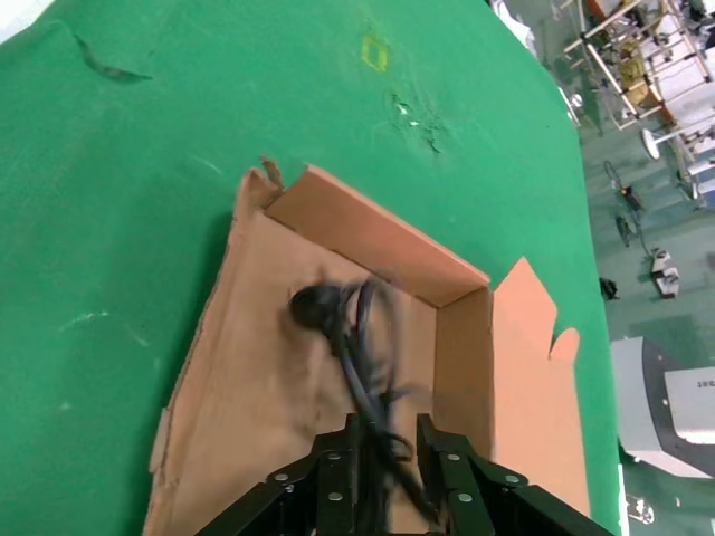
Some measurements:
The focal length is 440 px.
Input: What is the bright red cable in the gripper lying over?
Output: The cable is black, not bright red, and it lies over the inside of a cardboard box.
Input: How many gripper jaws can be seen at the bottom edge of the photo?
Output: Two gripper jaws can be seen there.
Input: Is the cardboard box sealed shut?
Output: No, the cardboard box is open.
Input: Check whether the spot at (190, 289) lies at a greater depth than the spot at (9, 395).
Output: Yes.
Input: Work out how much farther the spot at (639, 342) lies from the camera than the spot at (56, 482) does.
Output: 182.2 cm.
